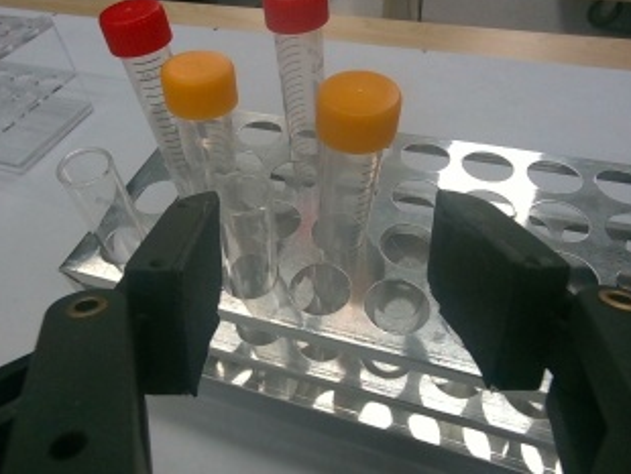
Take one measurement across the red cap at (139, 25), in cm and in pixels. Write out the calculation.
True size ≈ 2.0 cm
Opposite edges: (104, 37), (166, 17)
Size in the image = √((166 − 104)² + (37 − 17)²) = 65 px
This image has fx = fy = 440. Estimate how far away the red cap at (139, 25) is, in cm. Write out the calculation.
Distance = focal length × true size / size in the image = 440 × 2.0 / 65 = 13.5 cm
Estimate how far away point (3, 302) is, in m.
0.230
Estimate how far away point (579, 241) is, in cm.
14.2
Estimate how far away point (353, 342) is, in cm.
12.3
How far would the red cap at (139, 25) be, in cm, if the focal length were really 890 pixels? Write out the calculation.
Distance = focal length × true size / size in the image = 890 × 2.0 / 65 = 27.4 cm
